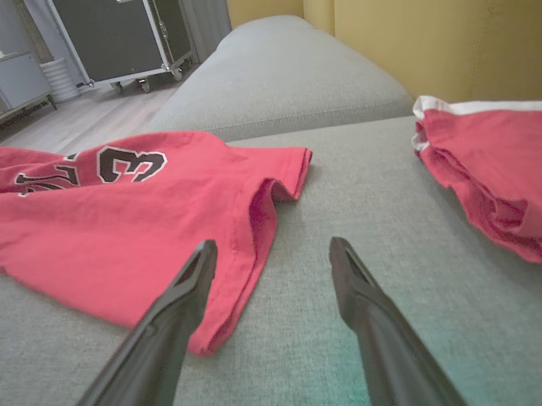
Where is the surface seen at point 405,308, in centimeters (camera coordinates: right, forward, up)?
(6.6, 13.3, -5.2)

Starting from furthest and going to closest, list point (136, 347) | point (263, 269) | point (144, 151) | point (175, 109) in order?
point (175, 109)
point (144, 151)
point (263, 269)
point (136, 347)

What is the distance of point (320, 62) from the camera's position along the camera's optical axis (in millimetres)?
684

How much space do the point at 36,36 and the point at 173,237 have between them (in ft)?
11.446

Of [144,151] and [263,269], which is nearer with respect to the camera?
[263,269]

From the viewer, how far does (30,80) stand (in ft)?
7.385

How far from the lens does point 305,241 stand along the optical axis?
0.577 feet

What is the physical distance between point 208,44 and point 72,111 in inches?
63.64

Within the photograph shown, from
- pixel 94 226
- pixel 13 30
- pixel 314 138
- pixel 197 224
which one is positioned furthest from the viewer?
pixel 13 30

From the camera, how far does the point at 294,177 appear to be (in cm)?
22.4

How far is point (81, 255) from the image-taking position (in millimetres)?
186

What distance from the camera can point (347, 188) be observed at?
219 mm

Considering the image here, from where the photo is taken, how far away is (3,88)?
6.621 ft

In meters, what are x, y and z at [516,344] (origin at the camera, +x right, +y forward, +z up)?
(0.107, 0.113, -0.062)

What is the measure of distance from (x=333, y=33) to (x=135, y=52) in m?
1.651

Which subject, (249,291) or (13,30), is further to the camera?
(13,30)

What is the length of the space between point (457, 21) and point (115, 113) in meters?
2.200

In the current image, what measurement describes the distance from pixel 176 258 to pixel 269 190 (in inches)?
2.83

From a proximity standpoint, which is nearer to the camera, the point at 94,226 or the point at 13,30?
the point at 94,226

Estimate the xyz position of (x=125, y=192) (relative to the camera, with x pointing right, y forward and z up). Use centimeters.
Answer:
(-11.2, 21.3, 0.8)

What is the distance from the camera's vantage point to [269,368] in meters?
0.118

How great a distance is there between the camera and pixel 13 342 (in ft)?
0.471

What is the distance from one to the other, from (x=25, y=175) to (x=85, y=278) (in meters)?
0.182
